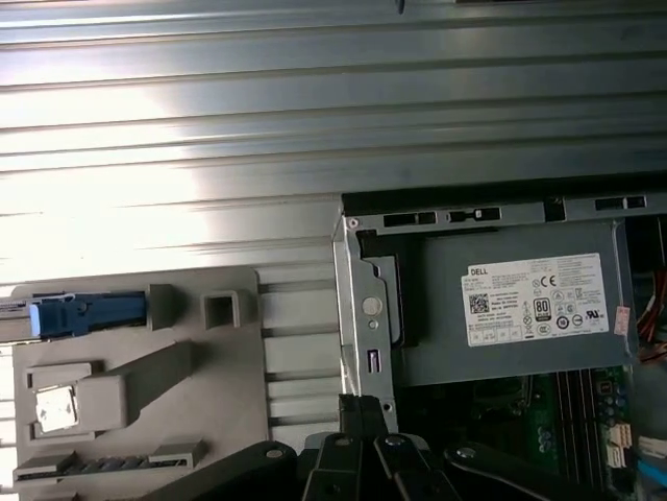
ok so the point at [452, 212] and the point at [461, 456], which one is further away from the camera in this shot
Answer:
the point at [452, 212]
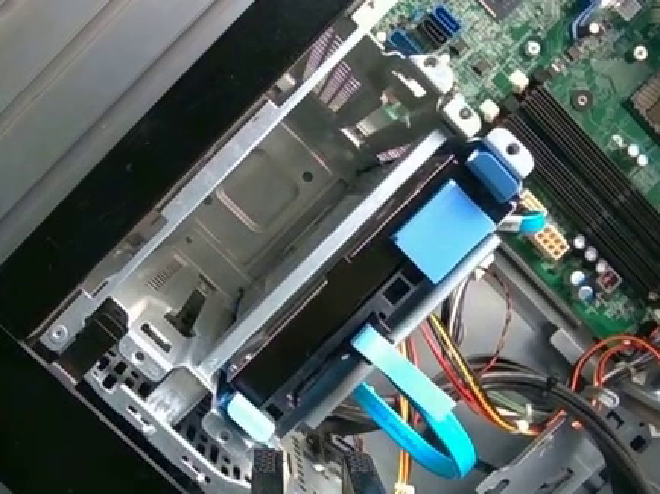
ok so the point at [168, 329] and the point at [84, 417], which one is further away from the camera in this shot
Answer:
the point at [168, 329]
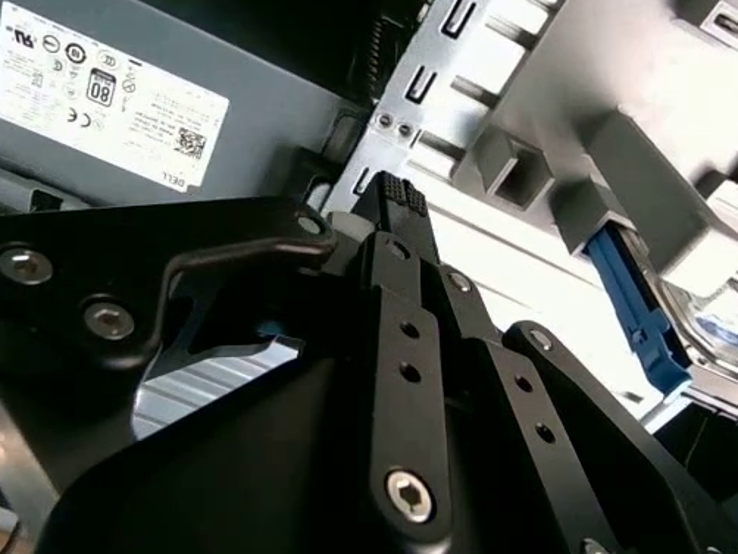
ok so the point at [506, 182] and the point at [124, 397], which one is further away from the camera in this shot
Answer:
the point at [506, 182]
